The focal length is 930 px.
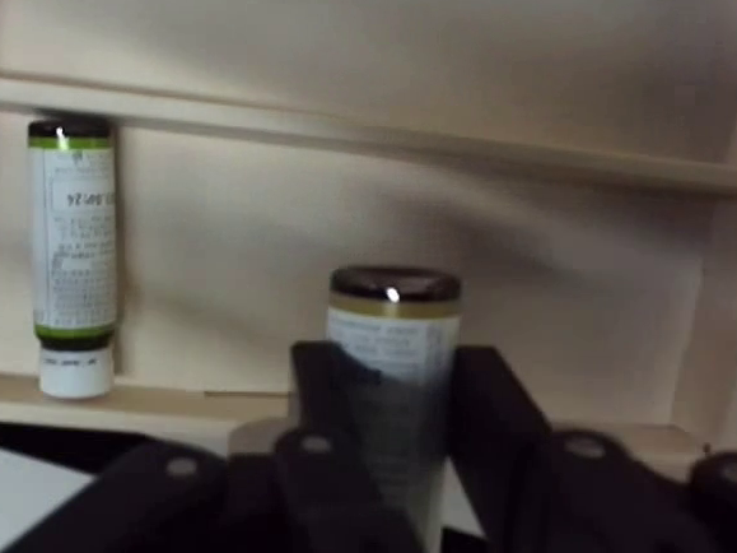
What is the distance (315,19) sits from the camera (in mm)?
281

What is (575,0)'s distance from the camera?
302 mm

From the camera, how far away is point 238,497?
121 mm

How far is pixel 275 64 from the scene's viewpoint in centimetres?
28.1

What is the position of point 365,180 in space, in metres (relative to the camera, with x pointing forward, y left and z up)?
(0.295, 0.002, 0.030)

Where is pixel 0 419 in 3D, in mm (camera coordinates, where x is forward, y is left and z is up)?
(259, 107, -42)

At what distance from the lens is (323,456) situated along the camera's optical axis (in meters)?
0.124

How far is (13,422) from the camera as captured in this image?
0.282m

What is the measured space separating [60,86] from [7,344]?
0.270 ft

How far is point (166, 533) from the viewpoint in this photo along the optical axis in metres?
0.105

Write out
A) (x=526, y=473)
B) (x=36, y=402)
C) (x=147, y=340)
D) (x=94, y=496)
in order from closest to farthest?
(x=94, y=496) < (x=526, y=473) < (x=36, y=402) < (x=147, y=340)

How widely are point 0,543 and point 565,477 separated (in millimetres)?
226

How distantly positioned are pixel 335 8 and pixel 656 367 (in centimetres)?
16.3

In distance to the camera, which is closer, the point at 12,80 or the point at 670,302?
the point at 12,80

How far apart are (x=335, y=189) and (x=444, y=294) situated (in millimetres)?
134

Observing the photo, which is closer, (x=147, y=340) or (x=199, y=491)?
(x=199, y=491)

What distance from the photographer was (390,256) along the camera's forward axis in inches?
11.90

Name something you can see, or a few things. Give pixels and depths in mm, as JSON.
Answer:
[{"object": "held bottle", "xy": [395, 344], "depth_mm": 160}]
